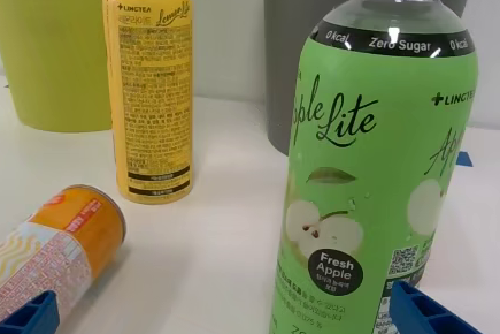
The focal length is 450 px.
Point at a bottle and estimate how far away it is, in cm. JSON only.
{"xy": [382, 106], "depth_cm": 14.2}
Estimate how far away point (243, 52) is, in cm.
58.1
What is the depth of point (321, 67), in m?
0.150
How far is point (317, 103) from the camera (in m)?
0.155
